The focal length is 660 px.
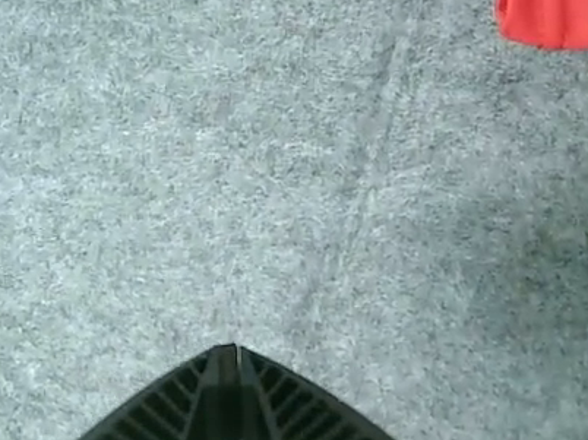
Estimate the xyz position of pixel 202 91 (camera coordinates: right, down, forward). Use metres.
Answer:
(-0.035, -0.049, 0.254)

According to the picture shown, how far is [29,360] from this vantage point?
0.26 m

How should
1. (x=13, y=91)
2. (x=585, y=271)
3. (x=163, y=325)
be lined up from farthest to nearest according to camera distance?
(x=13, y=91)
(x=163, y=325)
(x=585, y=271)

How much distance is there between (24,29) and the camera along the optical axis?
27.4 centimetres

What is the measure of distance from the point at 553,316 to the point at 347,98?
4.05 inches

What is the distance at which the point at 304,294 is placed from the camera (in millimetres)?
237

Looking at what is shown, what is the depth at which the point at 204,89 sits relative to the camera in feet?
0.83

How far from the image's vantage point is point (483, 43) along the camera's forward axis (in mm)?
234

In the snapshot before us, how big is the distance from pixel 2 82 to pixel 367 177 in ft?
0.51

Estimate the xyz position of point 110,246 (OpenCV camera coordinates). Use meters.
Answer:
(-0.071, 0.010, 0.255)

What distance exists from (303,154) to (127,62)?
0.266ft

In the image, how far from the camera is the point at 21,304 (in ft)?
0.85

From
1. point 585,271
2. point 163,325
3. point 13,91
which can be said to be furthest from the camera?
point 13,91

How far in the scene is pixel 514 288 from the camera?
0.729ft

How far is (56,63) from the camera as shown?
26.9 cm

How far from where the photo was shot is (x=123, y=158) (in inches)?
10.14

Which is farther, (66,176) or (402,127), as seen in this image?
(66,176)

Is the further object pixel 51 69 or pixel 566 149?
pixel 51 69

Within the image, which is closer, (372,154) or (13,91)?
(372,154)

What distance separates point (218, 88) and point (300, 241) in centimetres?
6.7

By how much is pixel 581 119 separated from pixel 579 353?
0.253ft

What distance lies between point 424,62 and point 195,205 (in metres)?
0.10

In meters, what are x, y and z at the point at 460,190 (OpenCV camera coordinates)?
(0.057, -0.010, 0.229)
